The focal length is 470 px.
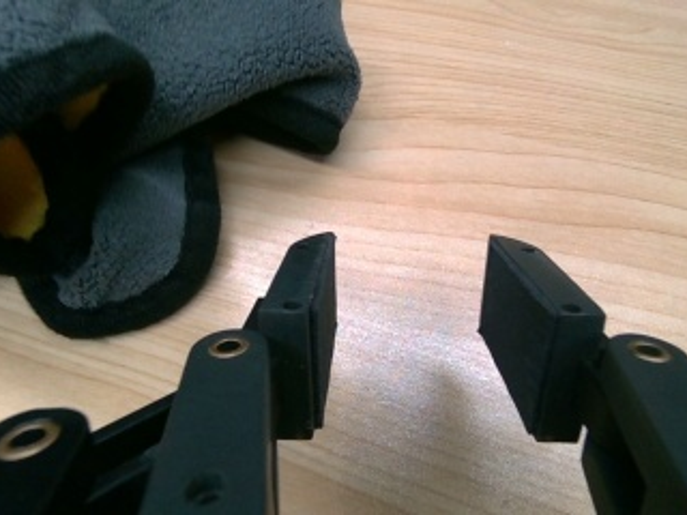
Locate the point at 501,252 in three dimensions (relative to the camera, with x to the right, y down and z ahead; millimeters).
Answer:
(32, -1, 92)

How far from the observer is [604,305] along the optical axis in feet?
0.415

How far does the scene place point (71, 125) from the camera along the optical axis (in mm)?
134

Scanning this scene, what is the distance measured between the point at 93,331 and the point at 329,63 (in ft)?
0.328

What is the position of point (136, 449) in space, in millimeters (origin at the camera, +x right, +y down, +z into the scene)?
(-28, 26, 65)

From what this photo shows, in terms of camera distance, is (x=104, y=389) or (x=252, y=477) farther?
(x=104, y=389)

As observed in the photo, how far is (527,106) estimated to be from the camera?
0.175 metres

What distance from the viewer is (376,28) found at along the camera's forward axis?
206mm

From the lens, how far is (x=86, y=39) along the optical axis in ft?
0.346

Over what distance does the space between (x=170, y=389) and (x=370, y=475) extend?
54 millimetres

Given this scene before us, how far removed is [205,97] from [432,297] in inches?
3.38

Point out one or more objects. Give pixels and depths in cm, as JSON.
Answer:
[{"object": "cloth", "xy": [80, 119], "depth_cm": 13.3}]

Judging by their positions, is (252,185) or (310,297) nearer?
(310,297)

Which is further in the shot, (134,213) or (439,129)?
(439,129)

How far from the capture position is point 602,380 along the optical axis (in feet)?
0.215

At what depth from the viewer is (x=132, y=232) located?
134 mm

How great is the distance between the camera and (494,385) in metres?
0.117

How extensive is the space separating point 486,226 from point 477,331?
39mm
